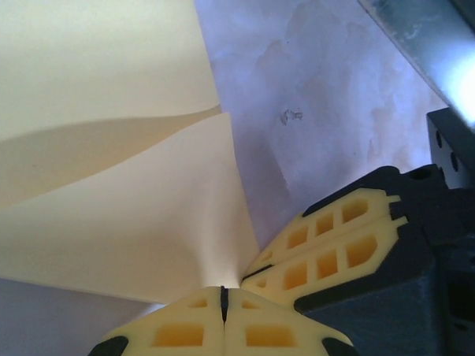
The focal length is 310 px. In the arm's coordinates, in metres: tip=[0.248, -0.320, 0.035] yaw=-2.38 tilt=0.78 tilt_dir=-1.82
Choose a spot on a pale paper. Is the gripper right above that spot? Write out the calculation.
Pale paper: at (154, 228)
Where the gripper would land: (188, 285)
Error right in the image ≈ -0.013 m
Error up in the image ≈ 0.022 m
Image right, in the arm's axes = (cos(yaw), sin(yaw)) = (cos(-2.38), sin(-2.38)) = (-0.724, -0.690)
Image up, in the arm's axes = (-sin(yaw), cos(yaw)) = (0.690, -0.724)
Move = error right × image right + error up × image up = -0.013 × (-0.724, -0.690) + 0.022 × (0.690, -0.724) = (0.025, -0.007) m
Goal = tip + move = (0.248, -0.320) + (0.025, -0.007) = (0.273, -0.327) m
Distance to move = √(0.025² + (-0.007)²) = 0.026 m
Lined up (within 0.02 m)? 0.026 ≥ 0.02, so no
